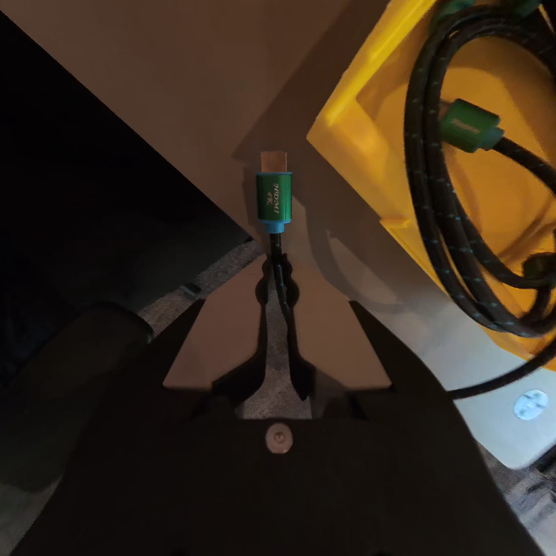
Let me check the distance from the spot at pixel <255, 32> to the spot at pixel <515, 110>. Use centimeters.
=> 17.1 centimeters.
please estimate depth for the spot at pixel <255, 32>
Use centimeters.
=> 12.5 centimeters.
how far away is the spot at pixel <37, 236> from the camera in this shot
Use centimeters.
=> 26.1 centimeters.
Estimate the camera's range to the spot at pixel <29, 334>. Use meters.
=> 0.276 meters.
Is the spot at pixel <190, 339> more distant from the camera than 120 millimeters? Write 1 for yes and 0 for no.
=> 0
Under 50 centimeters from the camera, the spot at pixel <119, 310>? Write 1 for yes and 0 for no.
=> 1
